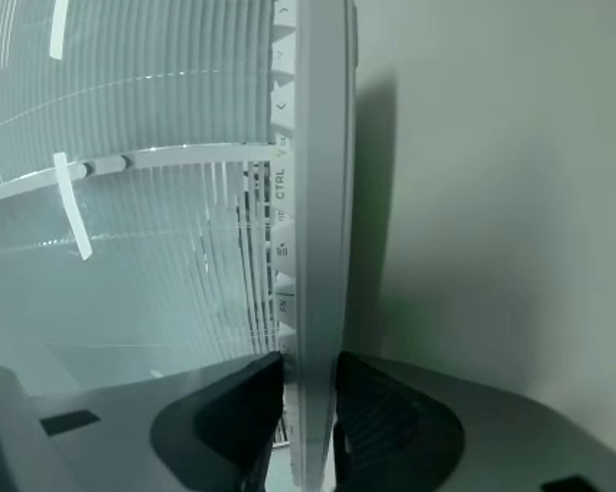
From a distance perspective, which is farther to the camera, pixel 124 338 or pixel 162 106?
pixel 124 338

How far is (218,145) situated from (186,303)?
0.41 metres

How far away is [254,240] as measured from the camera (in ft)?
1.66

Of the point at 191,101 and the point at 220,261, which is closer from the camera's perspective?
the point at 191,101

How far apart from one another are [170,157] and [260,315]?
46.4cm

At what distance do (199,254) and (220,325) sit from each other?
23.9cm

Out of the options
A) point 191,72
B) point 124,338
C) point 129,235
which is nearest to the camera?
point 191,72

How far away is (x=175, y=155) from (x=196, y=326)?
467mm

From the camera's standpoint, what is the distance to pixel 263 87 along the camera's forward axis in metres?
0.36

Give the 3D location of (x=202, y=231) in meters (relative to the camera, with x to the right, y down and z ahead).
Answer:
(-0.237, -0.032, 0.466)

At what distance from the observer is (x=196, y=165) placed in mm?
400

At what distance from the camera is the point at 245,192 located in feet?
1.48

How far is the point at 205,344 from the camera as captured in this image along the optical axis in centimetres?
62.0

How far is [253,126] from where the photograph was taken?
15.56 inches

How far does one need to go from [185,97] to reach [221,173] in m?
0.17

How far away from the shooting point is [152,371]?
62.6cm

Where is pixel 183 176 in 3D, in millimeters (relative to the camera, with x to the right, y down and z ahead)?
(-255, -141, 403)

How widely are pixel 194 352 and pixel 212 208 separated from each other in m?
0.49

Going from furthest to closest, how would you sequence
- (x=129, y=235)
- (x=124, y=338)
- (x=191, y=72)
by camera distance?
(x=124, y=338) → (x=129, y=235) → (x=191, y=72)

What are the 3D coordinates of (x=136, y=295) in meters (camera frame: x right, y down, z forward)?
(-0.457, 0.131, 0.491)

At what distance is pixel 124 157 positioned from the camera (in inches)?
13.58

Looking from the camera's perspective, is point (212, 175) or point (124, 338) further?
point (124, 338)

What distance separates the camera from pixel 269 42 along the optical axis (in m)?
0.33
